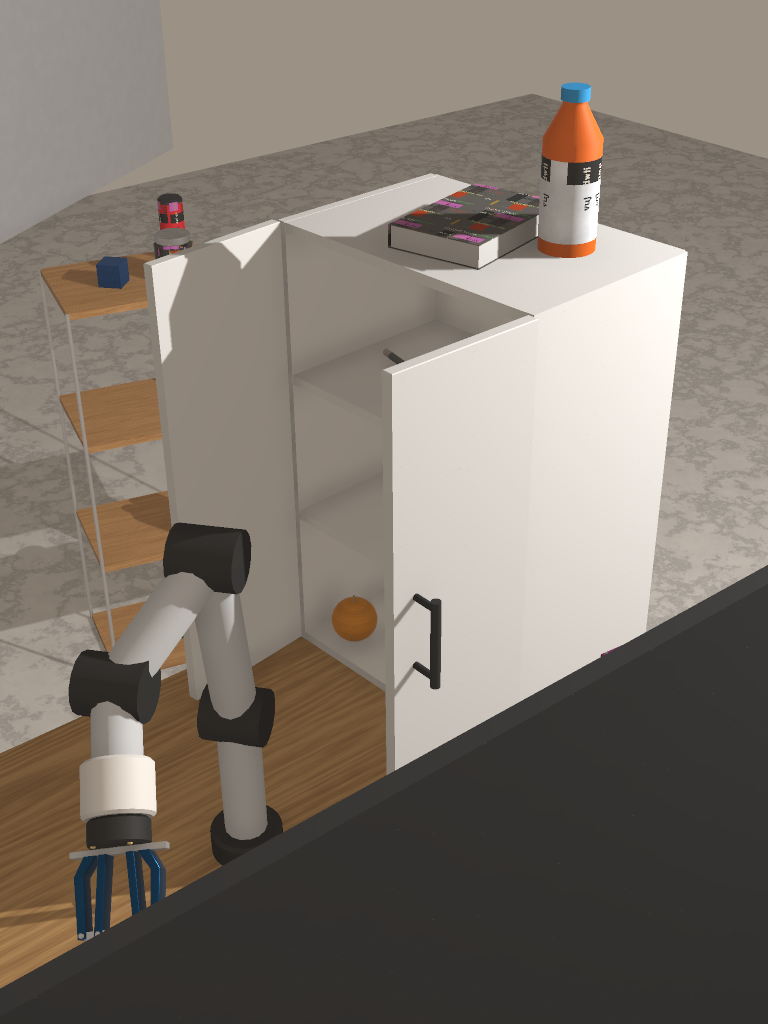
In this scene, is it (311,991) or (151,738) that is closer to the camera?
(311,991)

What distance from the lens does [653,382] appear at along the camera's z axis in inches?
59.47

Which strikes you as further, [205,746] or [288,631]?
[288,631]

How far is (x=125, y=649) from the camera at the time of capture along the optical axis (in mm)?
1244

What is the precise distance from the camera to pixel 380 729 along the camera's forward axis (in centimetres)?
169.7

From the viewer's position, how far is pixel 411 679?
140.2cm

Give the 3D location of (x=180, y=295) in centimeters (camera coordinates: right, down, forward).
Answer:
(-22.2, -23.7, 148.4)

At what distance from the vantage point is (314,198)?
616.8 cm

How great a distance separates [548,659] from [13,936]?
65.9 cm

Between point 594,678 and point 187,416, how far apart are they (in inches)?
24.92

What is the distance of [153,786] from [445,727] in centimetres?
37.5

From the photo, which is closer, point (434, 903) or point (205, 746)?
point (434, 903)

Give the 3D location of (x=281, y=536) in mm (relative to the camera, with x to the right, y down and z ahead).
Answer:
(-132, 32, 1755)

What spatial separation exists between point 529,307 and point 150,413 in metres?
1.775

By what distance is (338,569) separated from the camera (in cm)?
185.3

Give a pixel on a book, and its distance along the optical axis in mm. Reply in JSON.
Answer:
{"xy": [469, 226], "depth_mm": 1456}

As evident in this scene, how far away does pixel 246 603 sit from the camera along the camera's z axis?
1.750 m

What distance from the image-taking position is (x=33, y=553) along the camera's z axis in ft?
11.954
